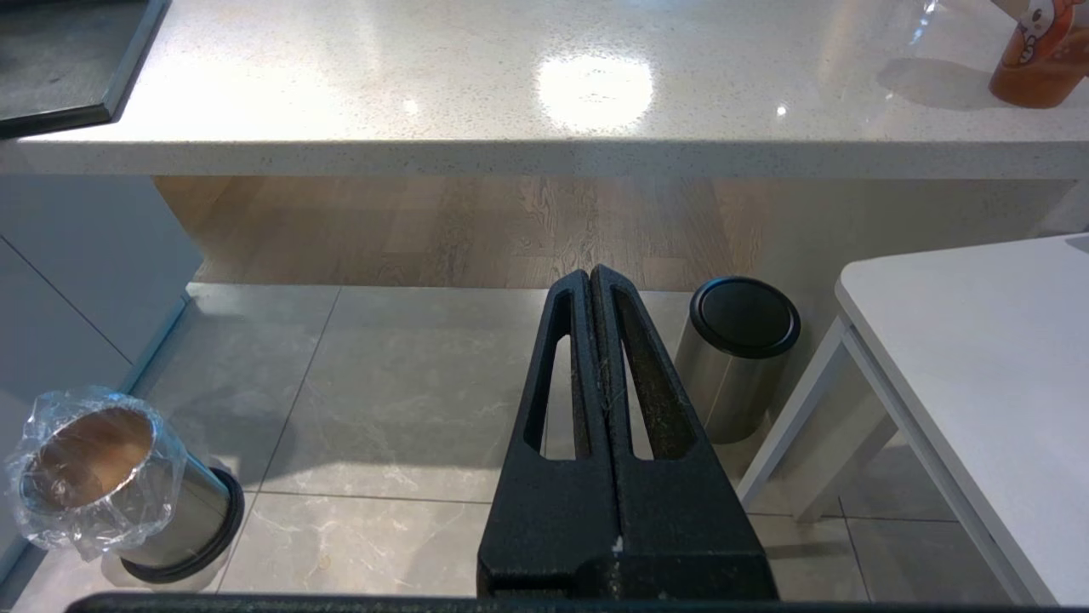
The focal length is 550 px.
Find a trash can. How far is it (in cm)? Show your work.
Position in the image: (743, 326)
Edges: (681, 339), (779, 379)
Span in the image = √((779 - 681)² + (379 - 339)²) = 106 px
Actual span ≈ 19.5 cm
Distance = focal length · actual span / span in the image = 550 · 19.5 / 106 = 101.2 cm
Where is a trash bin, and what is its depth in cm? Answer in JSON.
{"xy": [115, 492], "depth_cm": 83.2}
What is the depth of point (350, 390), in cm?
128.3
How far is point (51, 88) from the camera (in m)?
0.542
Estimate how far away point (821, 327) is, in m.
0.971
